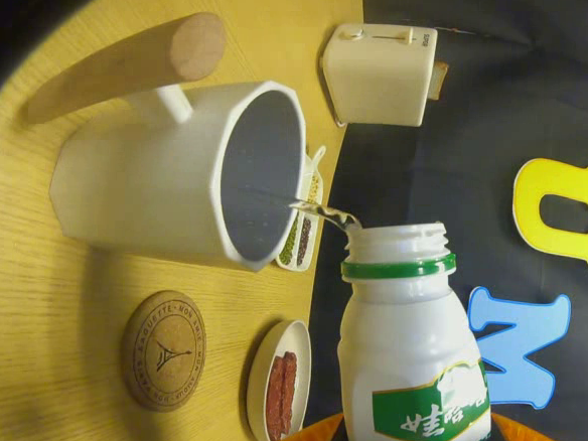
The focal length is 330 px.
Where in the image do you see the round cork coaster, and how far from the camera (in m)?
(163, 350), 0.194 m

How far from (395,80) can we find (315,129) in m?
0.147

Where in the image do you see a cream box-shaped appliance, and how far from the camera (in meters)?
(378, 74), 0.414 meters

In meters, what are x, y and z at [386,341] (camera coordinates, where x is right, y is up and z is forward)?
(0.026, -0.041, 0.090)

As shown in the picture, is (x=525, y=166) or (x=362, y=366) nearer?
(x=362, y=366)

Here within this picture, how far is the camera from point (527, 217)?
1.937ft

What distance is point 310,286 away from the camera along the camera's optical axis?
590 mm

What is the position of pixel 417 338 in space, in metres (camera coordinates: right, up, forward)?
(0.035, -0.040, 0.086)

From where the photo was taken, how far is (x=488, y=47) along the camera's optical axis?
683 mm

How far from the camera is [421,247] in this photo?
0.308 feet

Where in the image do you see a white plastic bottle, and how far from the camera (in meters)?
[415,388], 0.080 meters

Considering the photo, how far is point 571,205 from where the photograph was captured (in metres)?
0.563

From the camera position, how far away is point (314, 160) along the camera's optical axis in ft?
1.609

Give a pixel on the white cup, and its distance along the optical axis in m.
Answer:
(173, 176), 0.111 m

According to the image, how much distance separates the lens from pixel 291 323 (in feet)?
1.250

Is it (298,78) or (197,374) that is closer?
(197,374)

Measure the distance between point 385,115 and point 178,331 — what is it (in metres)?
0.478

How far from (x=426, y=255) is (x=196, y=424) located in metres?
0.251

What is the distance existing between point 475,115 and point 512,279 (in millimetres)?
456

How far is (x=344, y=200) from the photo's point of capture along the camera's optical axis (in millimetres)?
716
